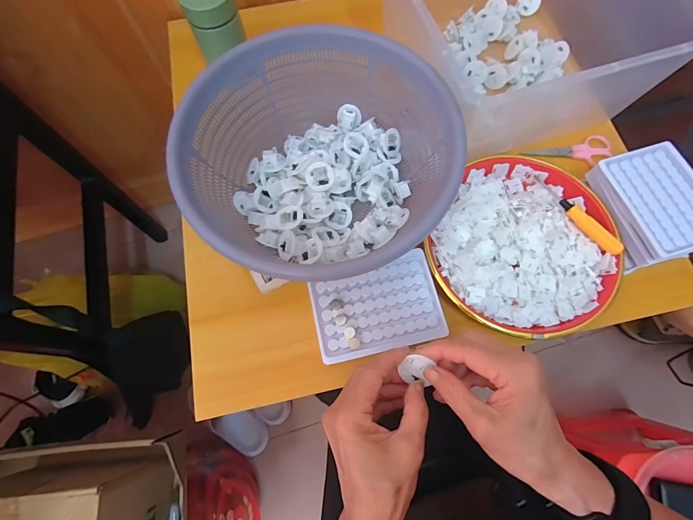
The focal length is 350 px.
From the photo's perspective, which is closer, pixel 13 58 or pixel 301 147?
pixel 301 147

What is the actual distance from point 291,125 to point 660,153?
0.46 meters

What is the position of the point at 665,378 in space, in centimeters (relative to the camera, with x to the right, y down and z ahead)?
(75.9, 28.3, 82.2)

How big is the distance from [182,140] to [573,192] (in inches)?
17.83

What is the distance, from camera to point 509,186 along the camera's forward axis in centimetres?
44.7

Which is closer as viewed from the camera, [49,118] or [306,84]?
[306,84]

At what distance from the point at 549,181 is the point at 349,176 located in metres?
0.25

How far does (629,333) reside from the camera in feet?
2.80

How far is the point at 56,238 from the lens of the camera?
90.3cm

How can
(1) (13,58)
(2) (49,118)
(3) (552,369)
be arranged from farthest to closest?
(3) (552,369)
(2) (49,118)
(1) (13,58)

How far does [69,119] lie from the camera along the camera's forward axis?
668 mm

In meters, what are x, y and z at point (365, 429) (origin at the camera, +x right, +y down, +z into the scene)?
(0.013, 0.118, 0.240)

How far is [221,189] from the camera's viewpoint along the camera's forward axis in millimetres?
402

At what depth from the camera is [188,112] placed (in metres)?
0.35

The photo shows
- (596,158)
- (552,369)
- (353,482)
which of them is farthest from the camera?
(552,369)

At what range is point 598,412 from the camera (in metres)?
0.81

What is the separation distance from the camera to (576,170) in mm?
462

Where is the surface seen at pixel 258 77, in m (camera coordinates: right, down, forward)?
(-0.104, -0.216, 0.409)

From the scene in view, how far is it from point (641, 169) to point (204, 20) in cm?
55.6

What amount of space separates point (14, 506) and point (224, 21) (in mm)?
567

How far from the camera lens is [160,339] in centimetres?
66.3

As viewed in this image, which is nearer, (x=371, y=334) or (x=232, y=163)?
(x=371, y=334)

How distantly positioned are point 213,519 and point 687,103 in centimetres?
115.6
